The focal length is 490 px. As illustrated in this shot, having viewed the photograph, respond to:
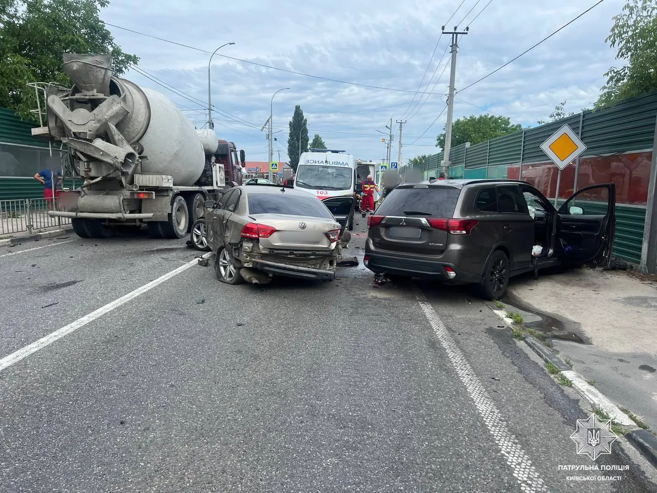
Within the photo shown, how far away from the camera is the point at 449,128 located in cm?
2455

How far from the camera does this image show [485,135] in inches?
1885

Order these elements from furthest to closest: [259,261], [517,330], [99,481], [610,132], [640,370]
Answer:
[610,132]
[259,261]
[517,330]
[640,370]
[99,481]

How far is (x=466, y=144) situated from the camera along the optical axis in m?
29.3

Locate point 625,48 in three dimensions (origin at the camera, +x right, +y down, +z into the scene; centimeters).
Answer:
(550, -367, 909)

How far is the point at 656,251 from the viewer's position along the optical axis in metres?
8.94

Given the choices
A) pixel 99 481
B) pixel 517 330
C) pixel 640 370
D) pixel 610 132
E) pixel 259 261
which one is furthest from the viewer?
pixel 610 132

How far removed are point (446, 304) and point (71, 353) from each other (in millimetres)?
4847

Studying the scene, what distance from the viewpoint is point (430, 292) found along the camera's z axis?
7.84m

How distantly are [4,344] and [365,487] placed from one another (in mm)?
3976

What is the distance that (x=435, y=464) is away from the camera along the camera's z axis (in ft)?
10.1

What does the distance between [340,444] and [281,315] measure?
309 cm

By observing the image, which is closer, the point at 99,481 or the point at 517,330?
the point at 99,481

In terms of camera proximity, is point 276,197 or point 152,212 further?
point 152,212

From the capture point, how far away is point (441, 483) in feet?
9.45

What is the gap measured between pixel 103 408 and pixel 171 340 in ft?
5.02

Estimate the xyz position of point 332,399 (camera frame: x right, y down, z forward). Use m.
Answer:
(0.03, 1.22, 3.92)

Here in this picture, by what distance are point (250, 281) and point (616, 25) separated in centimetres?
820

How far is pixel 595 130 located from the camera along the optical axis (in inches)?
460

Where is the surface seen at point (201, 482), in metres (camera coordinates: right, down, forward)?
(-0.73, 1.35, 2.81)

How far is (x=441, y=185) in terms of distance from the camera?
7.19m

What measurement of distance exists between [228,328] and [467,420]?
116 inches
